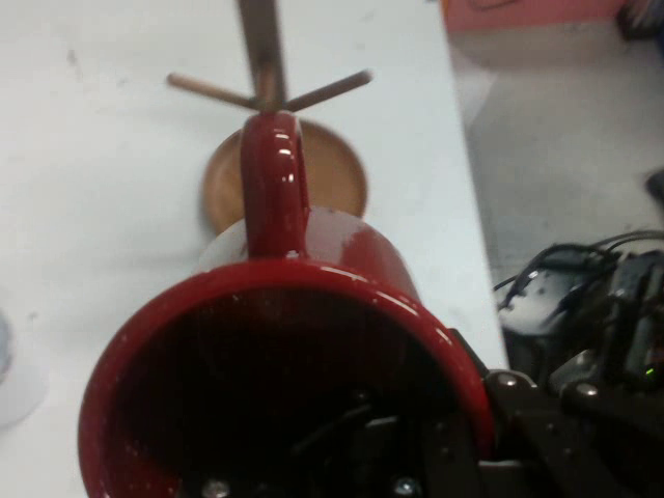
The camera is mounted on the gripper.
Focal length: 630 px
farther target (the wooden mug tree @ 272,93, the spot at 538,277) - the spot at 538,277
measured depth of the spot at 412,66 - 63.7 cm
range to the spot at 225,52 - 64.1 cm
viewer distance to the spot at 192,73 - 63.0 cm
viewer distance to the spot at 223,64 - 63.5 cm
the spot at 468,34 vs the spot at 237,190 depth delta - 84.2 cm
